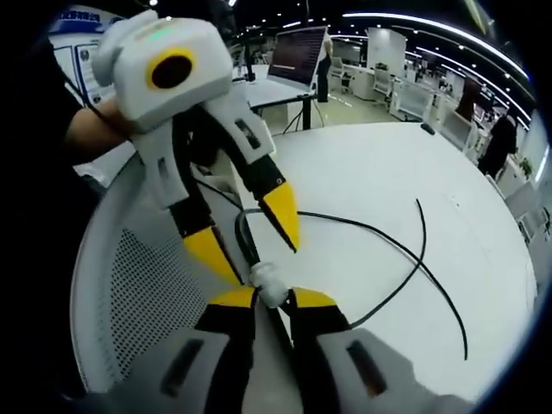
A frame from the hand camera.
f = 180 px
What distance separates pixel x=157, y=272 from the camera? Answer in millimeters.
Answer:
148 millimeters
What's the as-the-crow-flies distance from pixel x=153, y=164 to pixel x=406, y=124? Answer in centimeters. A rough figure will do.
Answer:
107 centimeters
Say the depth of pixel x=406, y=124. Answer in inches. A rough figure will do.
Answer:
28 inches
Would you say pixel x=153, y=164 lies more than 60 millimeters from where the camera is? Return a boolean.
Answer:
true
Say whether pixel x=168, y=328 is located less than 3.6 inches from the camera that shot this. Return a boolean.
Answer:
false
